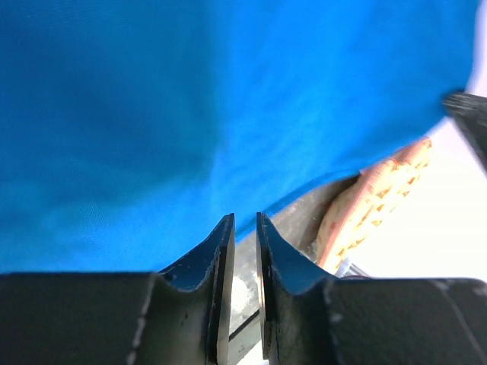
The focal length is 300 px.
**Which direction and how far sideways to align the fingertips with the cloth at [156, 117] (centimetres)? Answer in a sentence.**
The side-to-side move that centers the gripper on the cloth at [156, 117] is 3.7 centimetres left.

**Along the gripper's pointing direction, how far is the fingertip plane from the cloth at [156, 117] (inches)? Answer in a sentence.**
Along the tool axis, the cloth at [156, 117] sits beyond the tool tip by 0.8 inches.

